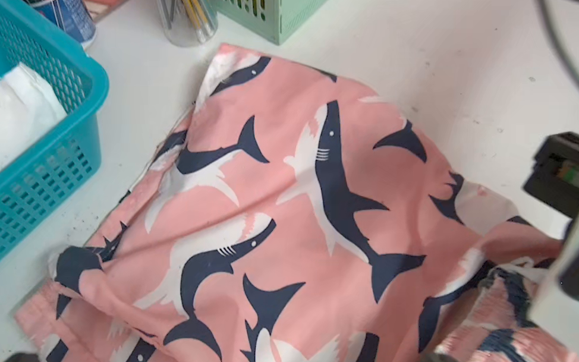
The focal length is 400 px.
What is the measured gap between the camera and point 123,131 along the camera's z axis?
0.40 meters

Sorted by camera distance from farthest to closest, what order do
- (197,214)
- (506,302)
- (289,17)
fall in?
(289,17)
(197,214)
(506,302)

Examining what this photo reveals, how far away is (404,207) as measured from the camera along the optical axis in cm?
35.8

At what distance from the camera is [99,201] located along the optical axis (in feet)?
1.17

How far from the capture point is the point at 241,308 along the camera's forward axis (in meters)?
0.32

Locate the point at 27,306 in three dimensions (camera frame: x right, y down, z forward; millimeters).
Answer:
(-216, 97, 304)

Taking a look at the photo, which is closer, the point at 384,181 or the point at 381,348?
the point at 381,348

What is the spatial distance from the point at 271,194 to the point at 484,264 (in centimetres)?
16.8

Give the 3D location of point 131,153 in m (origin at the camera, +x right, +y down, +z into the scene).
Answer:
(-0.161, -0.026, 0.383)

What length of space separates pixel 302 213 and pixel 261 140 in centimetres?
7.4

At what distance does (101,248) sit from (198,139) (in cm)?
12.4

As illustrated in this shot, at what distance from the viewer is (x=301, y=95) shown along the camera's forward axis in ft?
1.27

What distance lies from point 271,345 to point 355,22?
347 millimetres

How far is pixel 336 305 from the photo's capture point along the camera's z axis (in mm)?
326

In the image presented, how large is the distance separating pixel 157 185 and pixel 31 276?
130mm

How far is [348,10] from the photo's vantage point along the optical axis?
1.594 ft

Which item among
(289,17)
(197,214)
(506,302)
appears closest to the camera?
(506,302)

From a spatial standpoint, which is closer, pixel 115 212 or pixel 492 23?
pixel 115 212

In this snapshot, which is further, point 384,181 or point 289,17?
point 289,17

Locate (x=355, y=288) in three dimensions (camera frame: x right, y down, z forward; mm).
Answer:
(48, 78, 333)

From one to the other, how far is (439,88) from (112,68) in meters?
0.36

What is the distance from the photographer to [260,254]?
33.9 cm

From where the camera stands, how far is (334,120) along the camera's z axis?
0.39 metres
